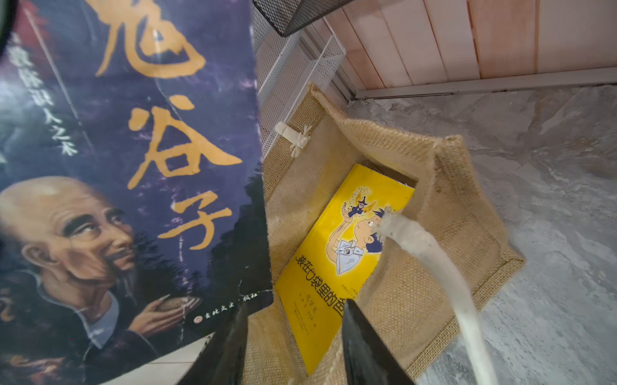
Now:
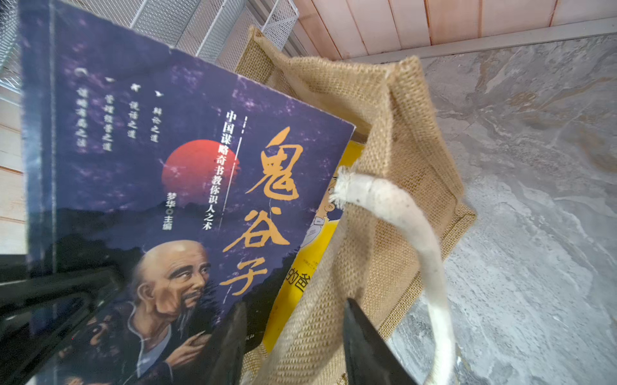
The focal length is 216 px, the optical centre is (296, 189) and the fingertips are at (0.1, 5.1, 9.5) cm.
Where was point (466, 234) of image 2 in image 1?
[512, 280]
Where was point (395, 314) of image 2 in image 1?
[430, 350]
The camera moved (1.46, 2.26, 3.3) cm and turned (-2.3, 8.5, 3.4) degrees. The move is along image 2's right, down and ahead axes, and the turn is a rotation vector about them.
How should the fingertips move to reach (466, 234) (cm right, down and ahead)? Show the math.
Same point in image 1: (512, 280)
Lens distortion: small, but non-square pixels can throw off triangulation
Depth by eye ≈ 24.6 cm
Right of the camera ≈ 19.4 cm
Down from the camera ≈ 4.8 cm
Offset = (right, down, depth) − fingertips = (19.4, 4.8, 24.6) − (0.1, 5.1, 9.5) = (19.3, -0.3, 15.1) cm
If I closed now, would that point be between the fingertips? no
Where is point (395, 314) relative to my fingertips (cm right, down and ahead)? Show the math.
Same point in image 1: (430, 350)
Lens distortion: small
Without the rotation = (430, 350) rotated by (2.3, -8.5, -3.4) degrees = (394, 319)
Disparity in y = 319 − 314 = 5 px, too small to triangulate
Depth by eye ≈ 25.0 cm
Right of the camera ≈ 11.5 cm
Down from the camera ≈ 13.5 cm
Offset = (right, down, depth) − fingertips = (11.5, 13.5, 25.0) − (0.1, 5.1, 9.5) = (11.4, 8.4, 15.5) cm
If I closed now, would that point be between the fingertips? no
